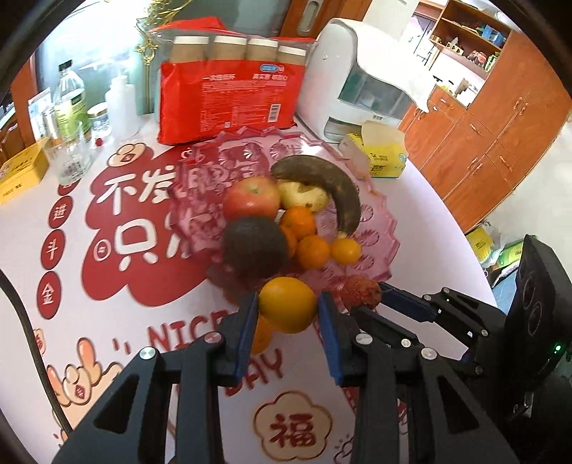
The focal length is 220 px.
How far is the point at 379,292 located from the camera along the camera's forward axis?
15.1 centimetres

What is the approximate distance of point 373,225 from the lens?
0.907ft

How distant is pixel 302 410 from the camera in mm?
178

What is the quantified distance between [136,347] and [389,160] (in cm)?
52.1

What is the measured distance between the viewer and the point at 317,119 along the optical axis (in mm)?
415

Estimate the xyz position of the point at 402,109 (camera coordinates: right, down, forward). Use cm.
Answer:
(29.4, -33.2, 41.9)

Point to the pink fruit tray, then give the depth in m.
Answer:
(379, 228), 0.268 m

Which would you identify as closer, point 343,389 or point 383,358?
point 383,358

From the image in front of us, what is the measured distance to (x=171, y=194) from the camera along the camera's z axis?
192 millimetres

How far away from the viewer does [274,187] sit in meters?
0.248

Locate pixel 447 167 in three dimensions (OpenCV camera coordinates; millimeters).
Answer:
(1341, -611, 1365)

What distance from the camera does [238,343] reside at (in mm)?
77

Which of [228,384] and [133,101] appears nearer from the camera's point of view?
[228,384]

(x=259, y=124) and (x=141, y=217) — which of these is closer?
(x=141, y=217)

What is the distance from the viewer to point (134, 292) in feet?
0.637

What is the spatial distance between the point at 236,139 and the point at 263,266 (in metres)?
0.198

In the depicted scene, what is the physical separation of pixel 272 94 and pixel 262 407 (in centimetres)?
47.2

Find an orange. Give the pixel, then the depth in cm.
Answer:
(287, 304), 11.4 cm

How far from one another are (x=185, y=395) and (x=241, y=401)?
0.165 m
